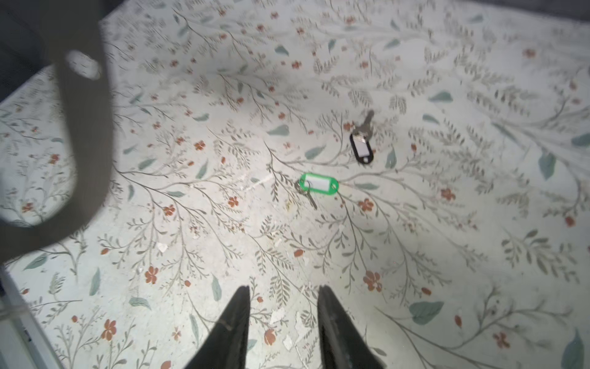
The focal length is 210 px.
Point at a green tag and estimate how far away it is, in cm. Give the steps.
Pixel: (318, 183)
Edge pixels: (299, 180), (338, 186)
Size in the image = sqrt((338 - 299)**2 + (186 - 180)**2) = 39 px
Actual size ~ 4.8 cm
Depth = focal length * actual size / size in the image = 210 * 4.8 / 39 = 25.8 cm
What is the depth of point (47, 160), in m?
0.344
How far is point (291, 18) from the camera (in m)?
0.397
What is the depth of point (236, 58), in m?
0.374
